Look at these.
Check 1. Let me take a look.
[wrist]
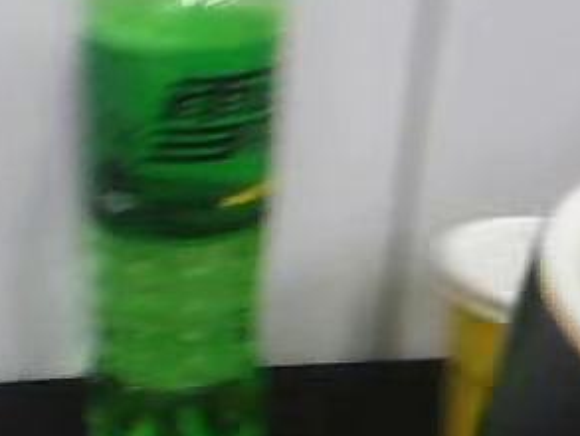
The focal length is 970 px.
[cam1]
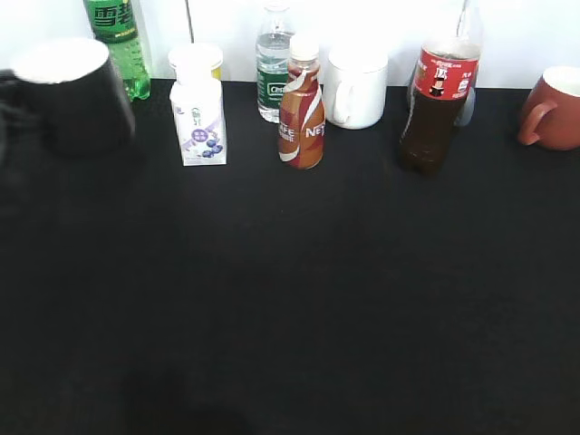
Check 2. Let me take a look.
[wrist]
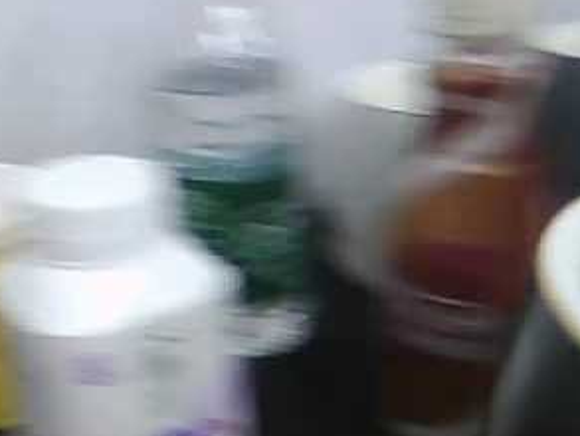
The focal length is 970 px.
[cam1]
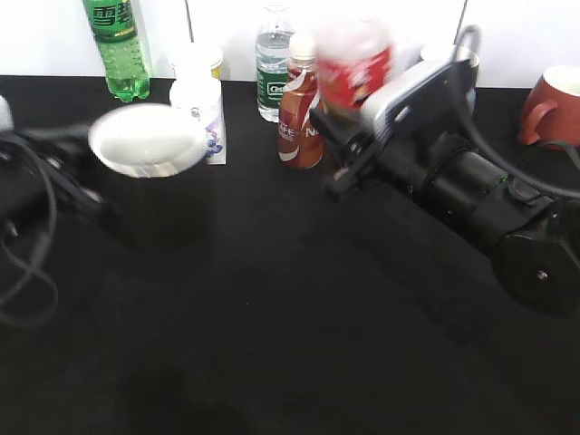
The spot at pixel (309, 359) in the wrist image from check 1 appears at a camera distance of 40.1 cm.
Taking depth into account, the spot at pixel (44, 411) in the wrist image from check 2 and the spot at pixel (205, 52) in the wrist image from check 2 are 16.5 cm apart.
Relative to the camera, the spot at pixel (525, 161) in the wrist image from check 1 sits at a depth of 38.7 cm.
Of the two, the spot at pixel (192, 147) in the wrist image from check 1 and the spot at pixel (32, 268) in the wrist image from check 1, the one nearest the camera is the spot at pixel (192, 147) in the wrist image from check 1.
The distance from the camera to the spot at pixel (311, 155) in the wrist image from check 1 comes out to 36.3 cm.
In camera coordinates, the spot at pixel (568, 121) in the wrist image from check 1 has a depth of 38.4 cm.
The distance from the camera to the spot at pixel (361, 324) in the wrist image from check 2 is 42.1 cm.
